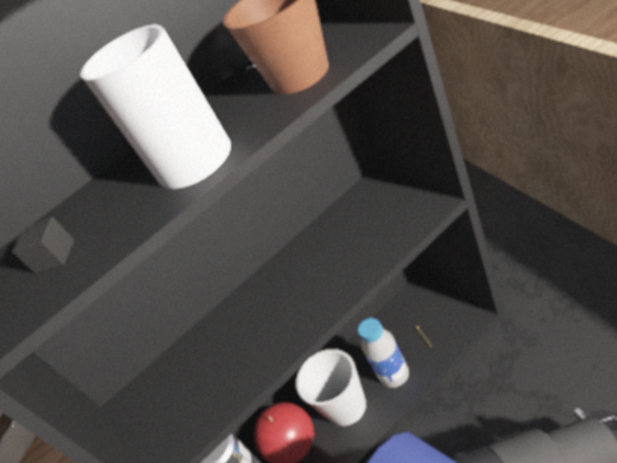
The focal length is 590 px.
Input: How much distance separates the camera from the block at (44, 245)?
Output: 482 mm
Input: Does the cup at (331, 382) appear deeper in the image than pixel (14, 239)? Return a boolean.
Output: true
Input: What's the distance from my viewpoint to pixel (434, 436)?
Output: 775 mm
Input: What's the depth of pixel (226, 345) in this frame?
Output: 690 mm
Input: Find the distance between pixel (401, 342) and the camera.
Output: 884 mm
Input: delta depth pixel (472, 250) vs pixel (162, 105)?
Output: 315 mm
